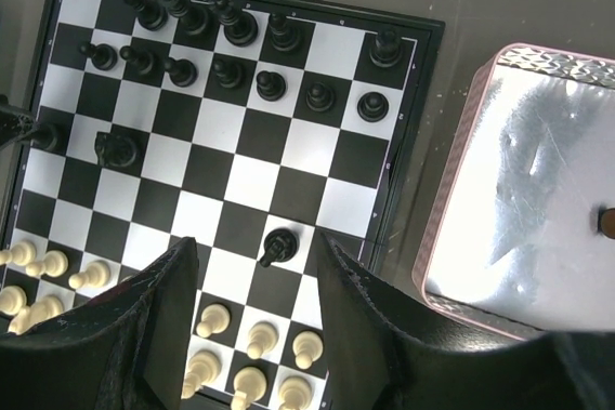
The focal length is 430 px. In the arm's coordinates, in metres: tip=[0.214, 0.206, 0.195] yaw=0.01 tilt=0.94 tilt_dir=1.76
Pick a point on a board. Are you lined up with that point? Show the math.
Board: at (236, 167)
Going straight down, the gripper lands at: (312, 225)
Error right in the picture ≈ -0.057 m
Error up in the picture ≈ 0.043 m
Picture right, in the arm's axes = (cos(yaw), sin(yaw)) = (cos(0.01), sin(0.01)) = (1.000, 0.010)
Picture up, in the arm's axes = (-sin(yaw), cos(yaw)) = (-0.010, 1.000)
Move = error right × picture right + error up × picture up = -0.057 × (1.000, 0.010) + 0.043 × (-0.010, 1.000) = (-0.057, 0.042) m
Target = tip + move = (0.214, 0.206) + (-0.057, 0.042) = (0.157, 0.248) m
Length of the move = √((-0.057)² + 0.042²) = 0.071 m
Lined up (within 0.02 m)? 0.071 ≥ 0.02, so no
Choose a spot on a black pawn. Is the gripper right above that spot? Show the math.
Black pawn: at (270, 81)
Going straight down, the gripper lands at: (312, 225)
Error right in the picture ≈ -0.026 m
Error up in the picture ≈ 0.098 m
Picture right, in the arm's axes = (cos(yaw), sin(yaw)) = (cos(0.01), sin(0.01)) = (1.000, 0.010)
Picture up, in the arm's axes = (-sin(yaw), cos(yaw)) = (-0.010, 1.000)
Move = error right × picture right + error up × picture up = -0.026 × (1.000, 0.010) + 0.098 × (-0.010, 1.000) = (-0.027, 0.098) m
Target = tip + move = (0.214, 0.206) + (-0.027, 0.098) = (0.187, 0.304) m
Length of the move = √((-0.027)² + 0.098²) = 0.102 m
Lined up (within 0.02 m)? 0.102 ≥ 0.02, so no
